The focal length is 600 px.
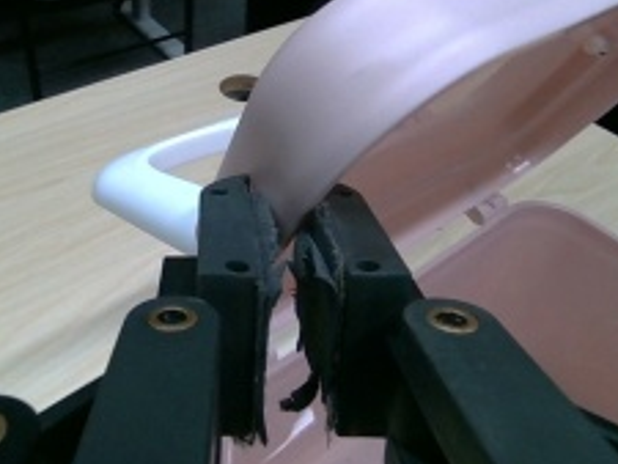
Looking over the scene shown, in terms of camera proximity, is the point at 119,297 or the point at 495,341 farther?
the point at 119,297

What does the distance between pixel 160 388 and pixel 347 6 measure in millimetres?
62

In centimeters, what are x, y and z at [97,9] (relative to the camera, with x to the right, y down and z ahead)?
(-72.8, -76.8, 193.9)

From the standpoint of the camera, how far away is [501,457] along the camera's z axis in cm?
5.7

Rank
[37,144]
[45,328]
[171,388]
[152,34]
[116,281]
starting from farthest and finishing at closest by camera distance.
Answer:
1. [152,34]
2. [37,144]
3. [116,281]
4. [45,328]
5. [171,388]

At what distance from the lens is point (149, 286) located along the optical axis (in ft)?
1.292

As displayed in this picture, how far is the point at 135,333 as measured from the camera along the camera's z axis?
0.068 metres

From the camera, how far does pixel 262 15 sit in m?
1.516

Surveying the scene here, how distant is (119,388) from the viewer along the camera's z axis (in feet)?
0.195

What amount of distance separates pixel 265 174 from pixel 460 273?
0.198 metres

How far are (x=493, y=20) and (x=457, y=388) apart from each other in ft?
0.172

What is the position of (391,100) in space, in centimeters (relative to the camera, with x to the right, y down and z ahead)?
(1.1, -1.9, 8.7)

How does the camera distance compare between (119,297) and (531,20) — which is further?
(119,297)

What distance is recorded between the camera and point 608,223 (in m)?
0.507

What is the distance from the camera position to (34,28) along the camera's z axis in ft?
5.926

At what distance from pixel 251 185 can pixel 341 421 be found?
1.84 inches

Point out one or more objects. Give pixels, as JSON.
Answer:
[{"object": "white handle", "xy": [141, 182]}]

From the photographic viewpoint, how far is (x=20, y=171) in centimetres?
45.3
